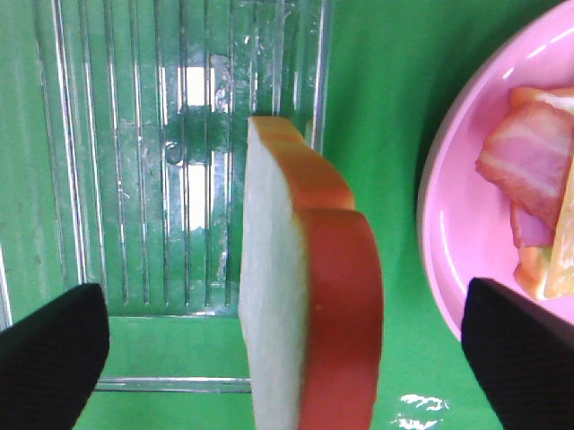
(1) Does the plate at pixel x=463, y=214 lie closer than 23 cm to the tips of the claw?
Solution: yes
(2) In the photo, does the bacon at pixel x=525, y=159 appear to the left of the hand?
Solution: no
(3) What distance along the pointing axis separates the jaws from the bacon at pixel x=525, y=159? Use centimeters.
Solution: 8.9 cm
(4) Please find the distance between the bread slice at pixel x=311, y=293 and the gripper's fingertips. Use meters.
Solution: 0.024 m
